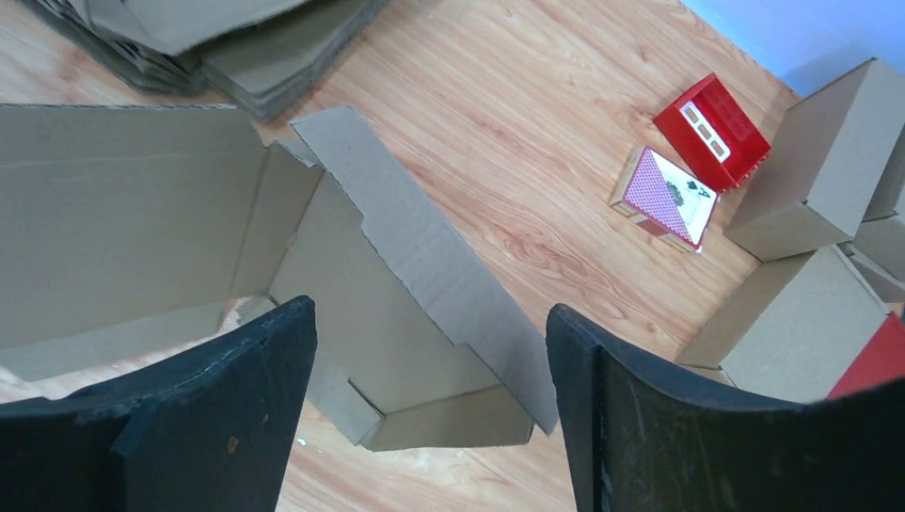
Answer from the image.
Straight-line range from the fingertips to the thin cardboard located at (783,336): 38.8cm.
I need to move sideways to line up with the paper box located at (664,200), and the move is 20.6cm to the right.
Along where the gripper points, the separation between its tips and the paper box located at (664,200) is 22.9cm.
